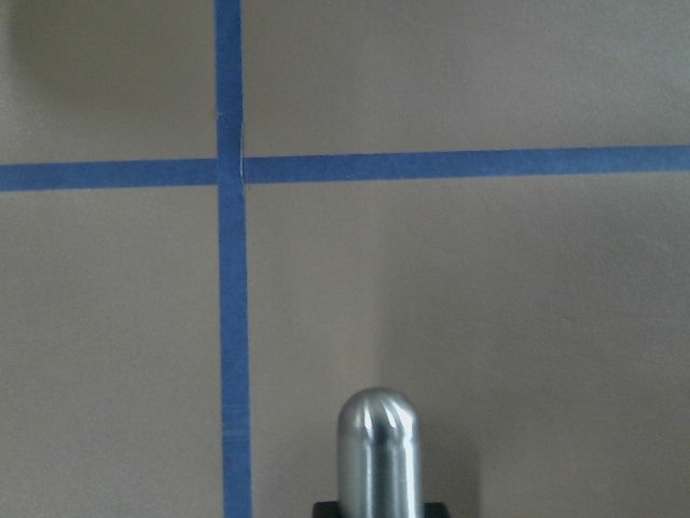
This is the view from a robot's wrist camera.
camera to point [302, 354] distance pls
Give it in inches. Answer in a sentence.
It's 7.1 inches away.
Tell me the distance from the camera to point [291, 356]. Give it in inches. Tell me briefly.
Estimated at 7.1 inches.
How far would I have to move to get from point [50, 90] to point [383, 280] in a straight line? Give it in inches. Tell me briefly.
Best guess: 5.6 inches.
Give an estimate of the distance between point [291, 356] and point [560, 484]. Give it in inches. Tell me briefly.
Around 4.2 inches, point to point.
